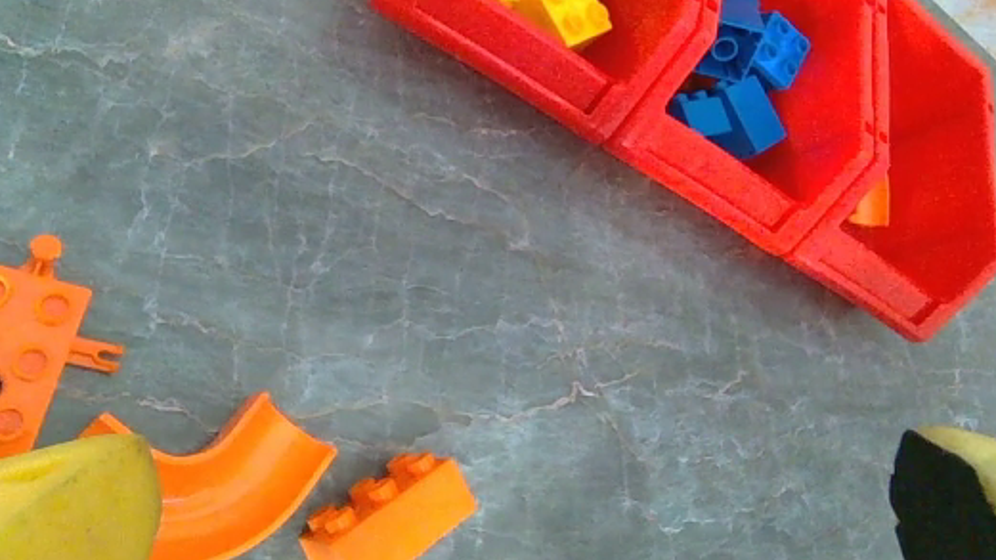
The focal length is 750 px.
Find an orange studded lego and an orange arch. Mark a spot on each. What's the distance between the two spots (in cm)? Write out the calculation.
Orange studded lego: pixel (360, 543), depth ≈ 22.7 cm
Orange arch: pixel (228, 494), depth ≈ 22.6 cm
Offset across the image ≈ 4.3 cm
Depth offset = 22.7 − 22.6 = 0.1 cm
Distance = √(offset across the image² + depth offset²) = √(4.3² + 0.1²) = 4.3 cm
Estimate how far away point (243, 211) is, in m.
0.269
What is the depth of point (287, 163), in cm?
28.4
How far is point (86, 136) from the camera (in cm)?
24.8
